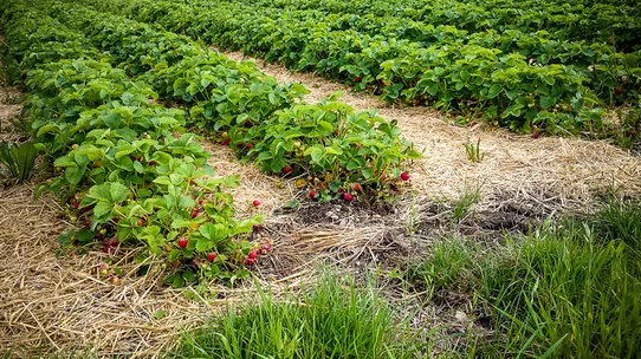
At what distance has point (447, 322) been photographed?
72.5 inches

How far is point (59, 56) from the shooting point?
5.39 meters

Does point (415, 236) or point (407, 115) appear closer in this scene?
point (415, 236)

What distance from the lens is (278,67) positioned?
23.5 ft

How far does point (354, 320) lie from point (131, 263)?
142 centimetres

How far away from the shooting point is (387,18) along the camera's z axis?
28.0 feet

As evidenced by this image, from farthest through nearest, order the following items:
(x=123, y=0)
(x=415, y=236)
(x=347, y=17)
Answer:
(x=123, y=0) → (x=347, y=17) → (x=415, y=236)

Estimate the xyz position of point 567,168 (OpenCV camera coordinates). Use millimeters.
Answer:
(1975, -91, 3261)

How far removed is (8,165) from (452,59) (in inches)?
183

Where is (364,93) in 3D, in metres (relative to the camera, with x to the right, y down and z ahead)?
(0.62, -1.20, 5.59)

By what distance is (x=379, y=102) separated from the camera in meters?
5.25

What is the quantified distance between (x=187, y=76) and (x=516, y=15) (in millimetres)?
6903

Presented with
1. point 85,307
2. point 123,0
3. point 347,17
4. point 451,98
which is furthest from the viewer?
point 123,0

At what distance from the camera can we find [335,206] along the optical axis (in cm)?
289

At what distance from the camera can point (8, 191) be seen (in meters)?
3.06

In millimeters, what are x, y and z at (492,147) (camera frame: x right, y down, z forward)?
(1614, -306, 3802)

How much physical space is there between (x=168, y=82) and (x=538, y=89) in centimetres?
408

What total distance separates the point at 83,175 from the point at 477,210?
265 centimetres

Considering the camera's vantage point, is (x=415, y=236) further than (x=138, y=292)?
Yes

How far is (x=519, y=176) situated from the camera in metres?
3.20

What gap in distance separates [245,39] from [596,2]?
25.8ft

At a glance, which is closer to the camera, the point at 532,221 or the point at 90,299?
the point at 90,299

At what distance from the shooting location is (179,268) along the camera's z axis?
2.21 metres
